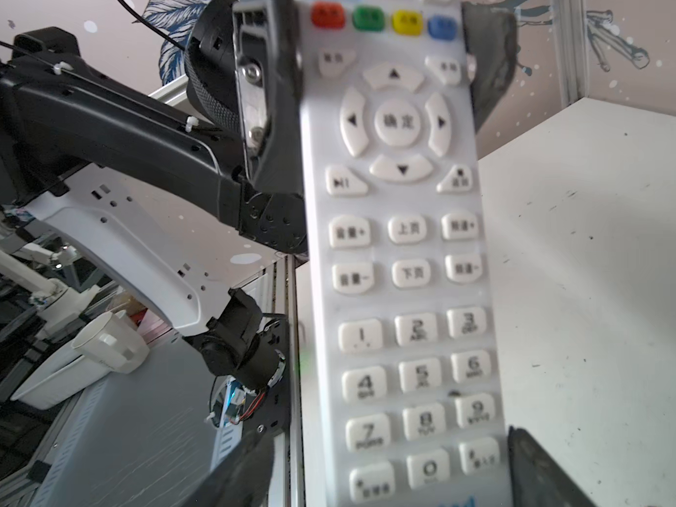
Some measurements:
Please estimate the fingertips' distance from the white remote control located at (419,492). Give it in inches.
About 0.7 in.
